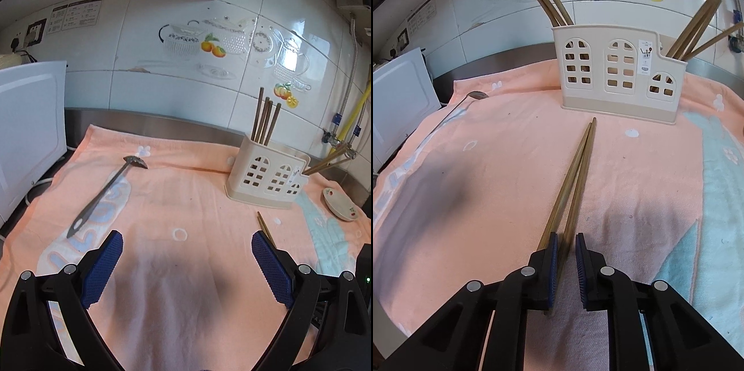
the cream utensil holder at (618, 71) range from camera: 19.4 cm
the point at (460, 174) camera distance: 19.7 cm
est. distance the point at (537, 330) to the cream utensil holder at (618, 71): 29.0 cm
